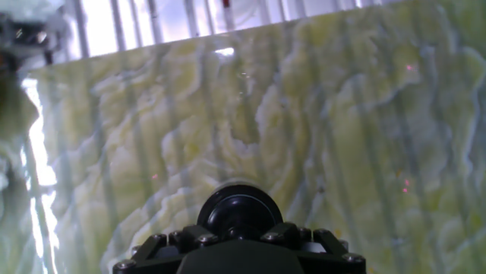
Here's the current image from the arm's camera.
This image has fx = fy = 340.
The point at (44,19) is 0.8 inches above the table.
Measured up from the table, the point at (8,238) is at 0.0 inches.
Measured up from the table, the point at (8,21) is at 1.5 inches.
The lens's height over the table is 14.4 inches.
